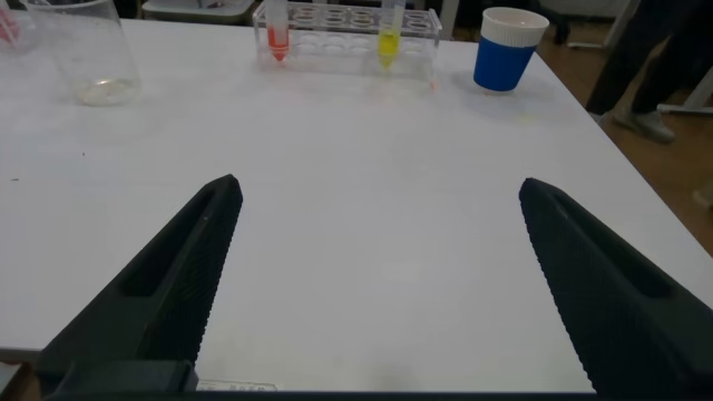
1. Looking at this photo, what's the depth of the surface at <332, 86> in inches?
19.0
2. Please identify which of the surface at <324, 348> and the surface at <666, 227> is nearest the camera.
surface at <324, 348>
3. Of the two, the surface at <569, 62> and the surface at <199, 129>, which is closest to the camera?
surface at <199, 129>
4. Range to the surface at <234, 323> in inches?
9.4
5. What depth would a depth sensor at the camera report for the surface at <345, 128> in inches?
16.2
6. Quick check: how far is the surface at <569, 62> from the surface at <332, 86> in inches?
103.7
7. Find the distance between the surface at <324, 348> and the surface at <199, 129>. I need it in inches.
11.1
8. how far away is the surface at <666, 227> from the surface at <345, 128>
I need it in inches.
12.7
